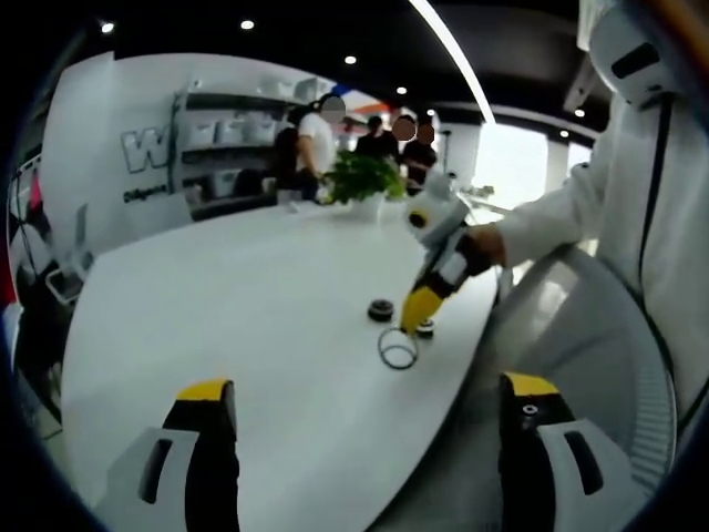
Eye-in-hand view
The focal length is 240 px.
Which is farther from the spot the photo was taken from, pixel (312,104) or pixel (256,156)? Reply in plain English.
Answer: Of the two, pixel (312,104) and pixel (256,156), the farther is pixel (256,156).
Distance of pixel (510,184) from the lens? Reply in plain English.
Answer: Measured from the camera, pixel (510,184) is 4.22 meters away.
Depth reading at pixel (238,100)? Reply in plain English.
Answer: Pixel (238,100) is at a depth of 1.62 meters.
Between pixel (448,111) and pixel (456,313), what's closest to the camera? Reply in plain English.
Answer: Comparing how far pixel (448,111) and pixel (456,313) are from the camera, the nearer is pixel (456,313).
How far is pixel (362,415) located from pixel (456,313)? Reply in plain English.
Answer: In the real scene, pixel (362,415) and pixel (456,313) are separated by 0.26 meters, point to point.
Guess how far pixel (362,415) is from the lens. Reply in plain English.
Answer: The scene depth at pixel (362,415) is 0.21 meters.
Estimate the distance that separates pixel (510,184) and pixel (448,111). Reply in plain English.
Answer: Going straight from pixel (510,184) to pixel (448,111) covers 2.30 meters.
